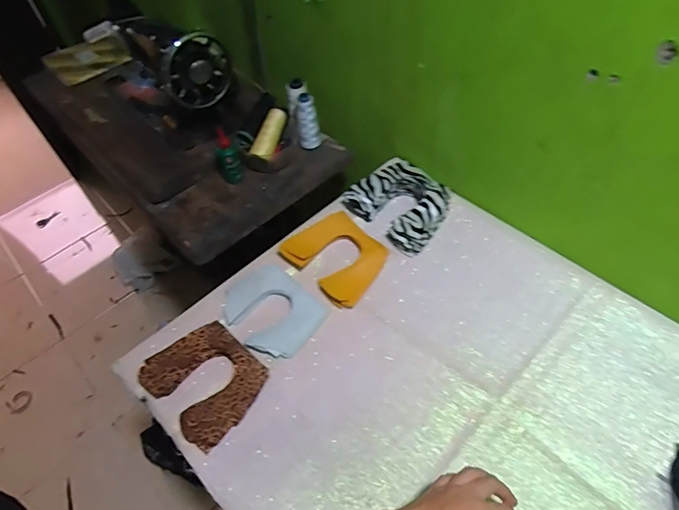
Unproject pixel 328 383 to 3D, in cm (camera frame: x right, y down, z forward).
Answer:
(-1.5, 18.1, 63.4)

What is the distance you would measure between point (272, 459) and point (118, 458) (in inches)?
39.57

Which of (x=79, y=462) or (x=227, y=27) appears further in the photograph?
(x=79, y=462)

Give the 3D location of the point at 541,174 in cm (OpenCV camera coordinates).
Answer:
(31.2, -12.4, 69.4)

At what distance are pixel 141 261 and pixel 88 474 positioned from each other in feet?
2.295

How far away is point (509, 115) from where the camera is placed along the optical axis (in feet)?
2.201

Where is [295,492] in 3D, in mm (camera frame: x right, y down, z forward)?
(-53, 287, 543)

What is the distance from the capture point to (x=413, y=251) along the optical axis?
0.755 meters

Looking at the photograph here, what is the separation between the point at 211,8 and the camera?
45.44 inches

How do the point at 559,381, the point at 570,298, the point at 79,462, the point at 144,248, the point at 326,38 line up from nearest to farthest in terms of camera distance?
the point at 559,381, the point at 570,298, the point at 326,38, the point at 79,462, the point at 144,248

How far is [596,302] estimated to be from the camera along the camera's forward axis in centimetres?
67.3

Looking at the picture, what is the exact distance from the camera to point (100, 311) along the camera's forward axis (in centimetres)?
165.5

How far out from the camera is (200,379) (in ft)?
2.085

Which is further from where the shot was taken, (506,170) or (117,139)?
(117,139)

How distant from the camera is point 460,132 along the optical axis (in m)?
0.748

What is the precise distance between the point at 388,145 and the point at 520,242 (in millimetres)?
311

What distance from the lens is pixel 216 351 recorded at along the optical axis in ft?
2.145

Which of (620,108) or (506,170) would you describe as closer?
(620,108)

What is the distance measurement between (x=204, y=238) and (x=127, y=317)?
103.4cm

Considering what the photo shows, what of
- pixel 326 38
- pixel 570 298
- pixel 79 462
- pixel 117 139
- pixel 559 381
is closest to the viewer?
pixel 559 381

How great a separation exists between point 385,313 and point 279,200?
331 millimetres

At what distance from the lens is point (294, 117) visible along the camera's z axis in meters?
0.949

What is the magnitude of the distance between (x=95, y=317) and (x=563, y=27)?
5.511 ft
